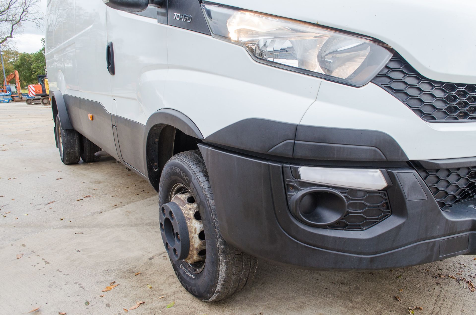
<question>Could you tell me how far apart the tyre @ <198, 232> and the steel wheel rim @ <171, 196> really are? Tell me briefly.</question>
<answer>Roughly 0.29m in a straight line.</answer>
<question>ok so the steel wheel rim @ <171, 196> and the fog light housing, which one is further away from the camera in this shot
Answer in a sentence.</question>
<answer>I'd go with the steel wheel rim.</answer>
<question>From the camera's point of view, which is nearer: pixel <395, 51> or the tyre @ <198, 232>? Answer in a sentence.</question>
<answer>Pixel <395, 51> is closest.</answer>
